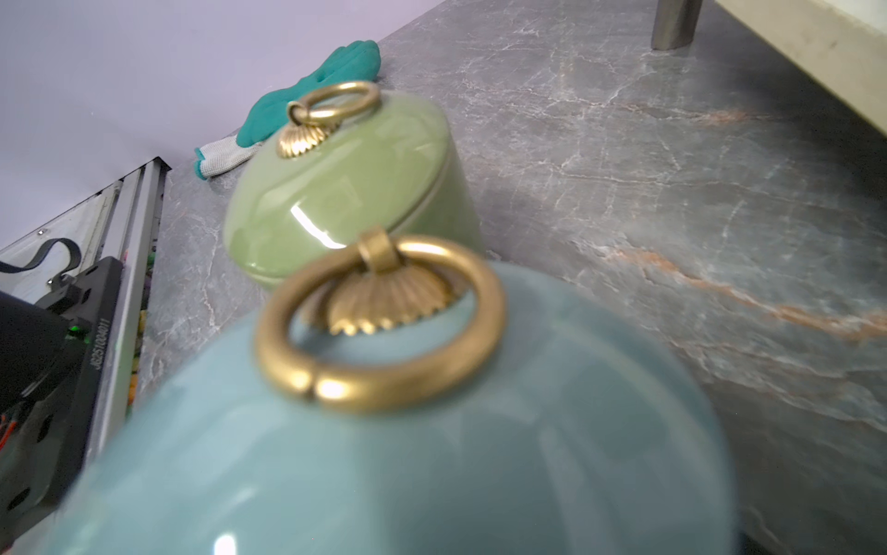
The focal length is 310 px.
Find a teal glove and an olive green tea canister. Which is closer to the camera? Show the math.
Teal glove: at (352, 64), depth ~ 32.7 cm
Olive green tea canister: at (358, 166), depth ~ 8.1 cm
Depths: 8.1 < 32.7
Answer: olive green tea canister
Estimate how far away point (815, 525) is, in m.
0.08
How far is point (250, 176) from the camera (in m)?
0.10
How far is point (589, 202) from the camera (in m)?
0.16
